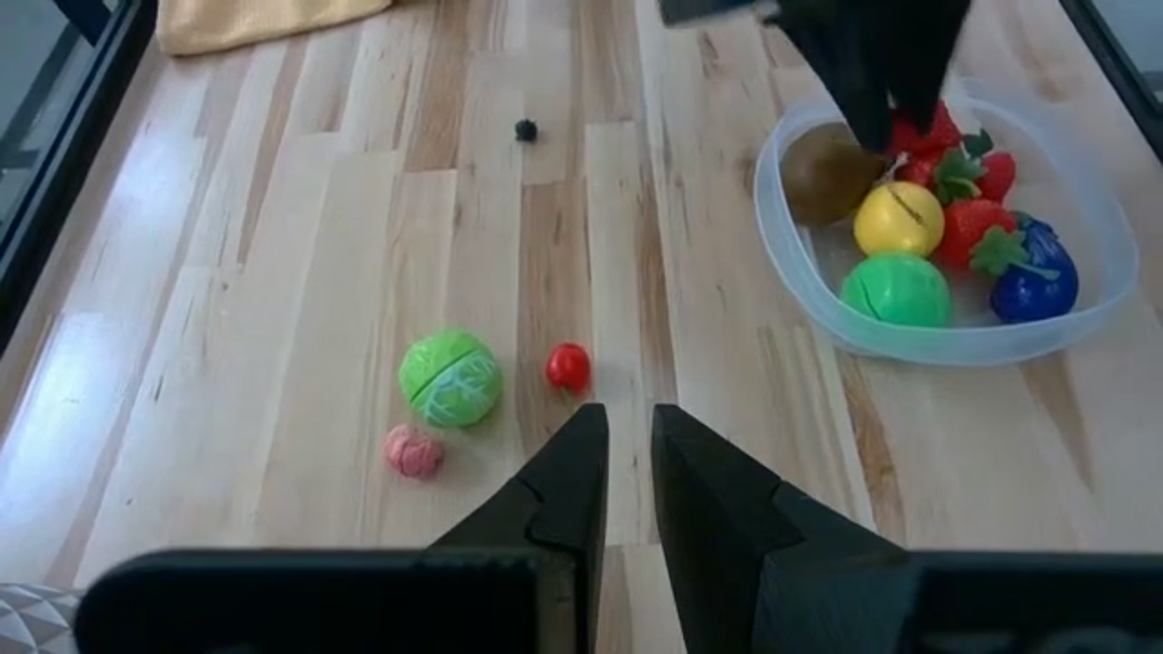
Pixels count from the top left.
Would a ruler show the small red ball @ 567,366 as wider than 6 centimetres? True or false? False
Judging from the image, how far is the green round vegetable @ 447,378 from the brown kiwi @ 834,168? Answer in cm. 23.0
